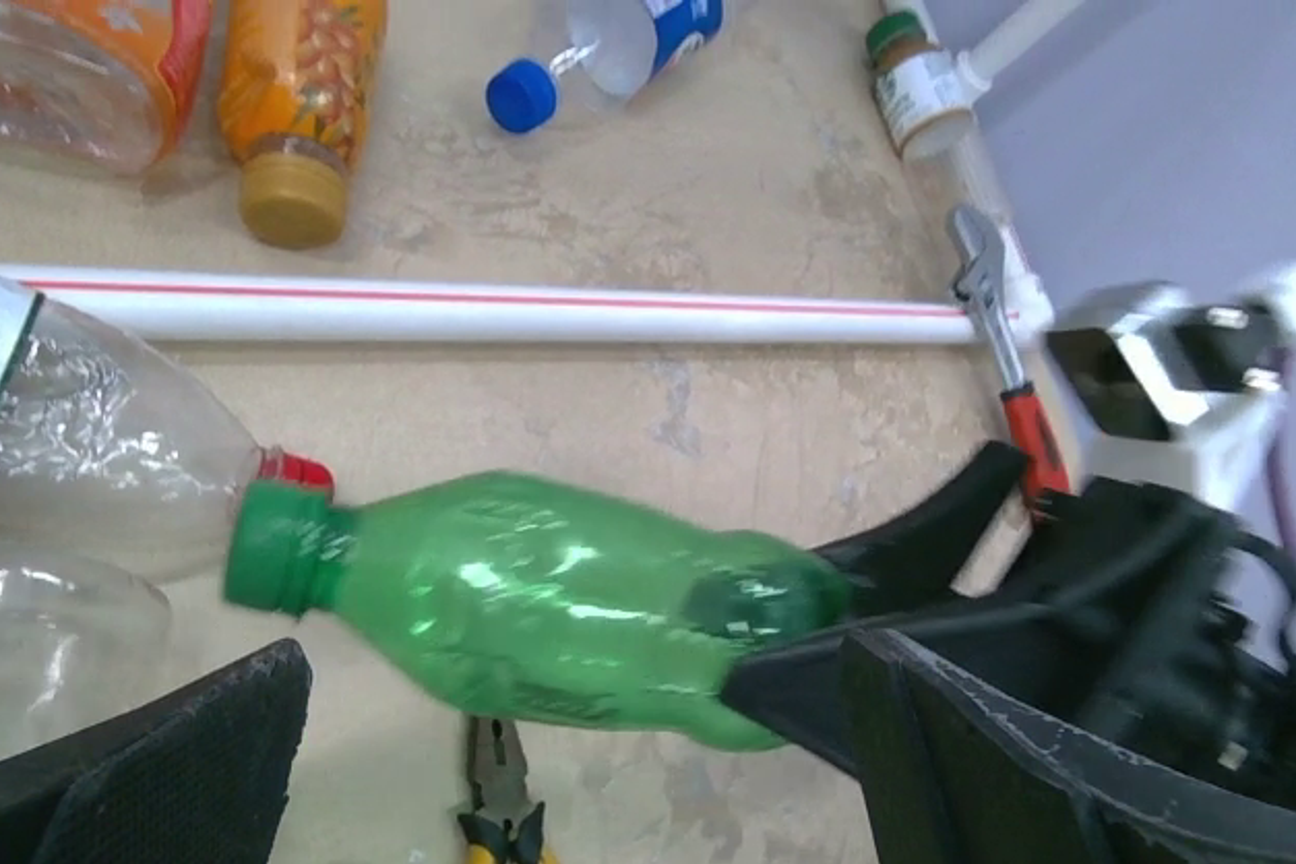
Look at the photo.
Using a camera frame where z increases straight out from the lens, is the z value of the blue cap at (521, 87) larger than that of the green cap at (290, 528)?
yes
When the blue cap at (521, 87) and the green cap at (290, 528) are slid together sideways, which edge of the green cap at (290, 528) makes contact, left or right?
right
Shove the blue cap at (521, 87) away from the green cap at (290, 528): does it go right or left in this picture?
right
